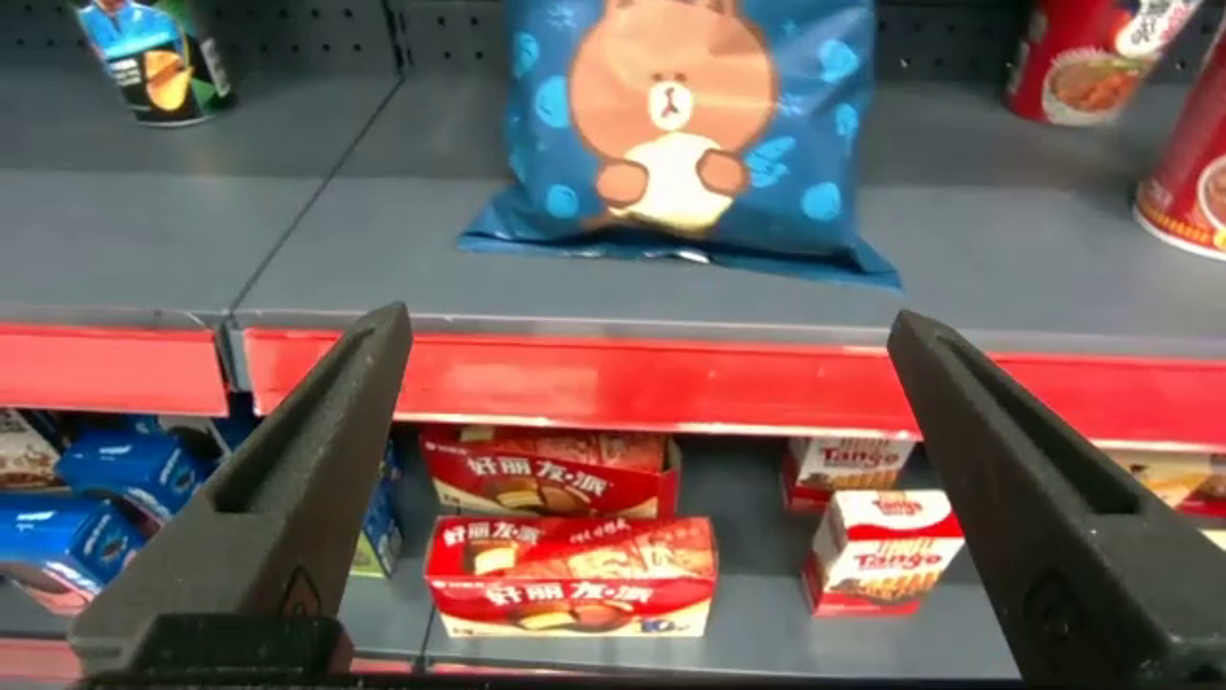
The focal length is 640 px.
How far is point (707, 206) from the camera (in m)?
0.285
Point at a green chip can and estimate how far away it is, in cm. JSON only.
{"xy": [150, 39], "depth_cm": 38.7}
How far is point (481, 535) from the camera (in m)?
0.539
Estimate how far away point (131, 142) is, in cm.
40.8
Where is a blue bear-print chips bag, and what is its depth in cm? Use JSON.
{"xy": [686, 106], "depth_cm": 27.1}
